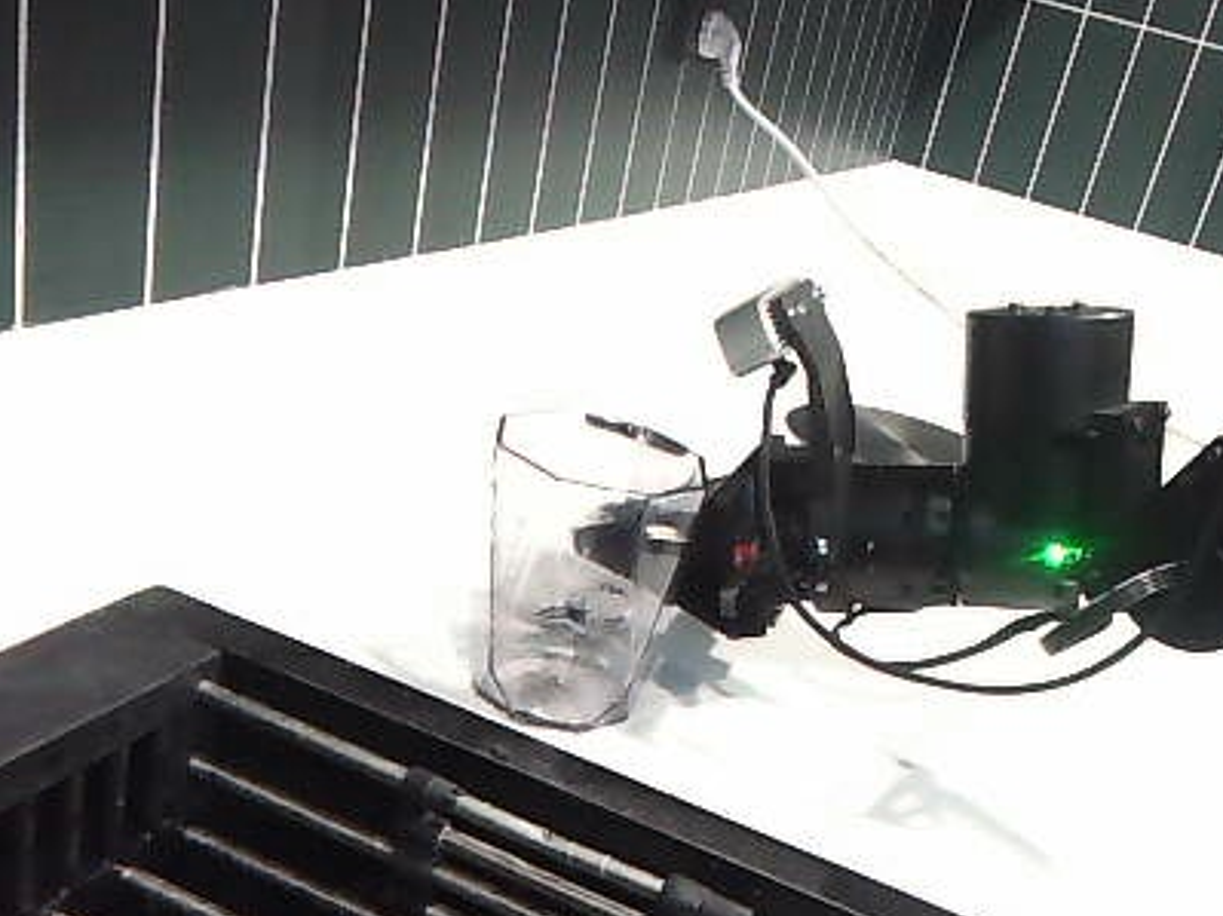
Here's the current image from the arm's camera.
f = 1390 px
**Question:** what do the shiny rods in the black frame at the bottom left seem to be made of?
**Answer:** metal

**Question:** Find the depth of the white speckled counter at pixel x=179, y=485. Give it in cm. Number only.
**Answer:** 63.0

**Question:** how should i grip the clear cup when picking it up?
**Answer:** gently, without squeezing hard

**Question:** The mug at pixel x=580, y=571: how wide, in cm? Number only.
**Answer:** 6.4

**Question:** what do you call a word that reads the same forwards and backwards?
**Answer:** it's called a palindrome.

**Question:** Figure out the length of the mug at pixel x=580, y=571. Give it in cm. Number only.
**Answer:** 11.6

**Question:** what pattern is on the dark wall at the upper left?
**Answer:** stripes

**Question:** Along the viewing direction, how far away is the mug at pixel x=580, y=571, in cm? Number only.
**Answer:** 48.6

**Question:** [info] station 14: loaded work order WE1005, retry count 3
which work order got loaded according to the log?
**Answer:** work order WE1005

